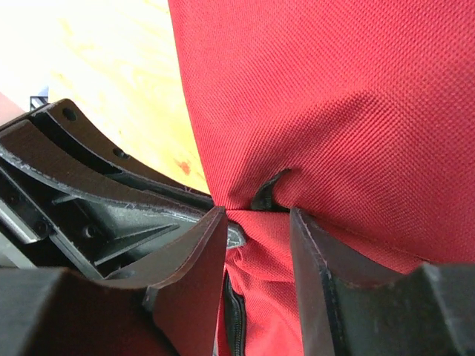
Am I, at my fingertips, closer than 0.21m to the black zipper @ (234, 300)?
yes

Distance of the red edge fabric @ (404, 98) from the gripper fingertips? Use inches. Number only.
3.3

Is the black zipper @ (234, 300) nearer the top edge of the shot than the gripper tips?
no

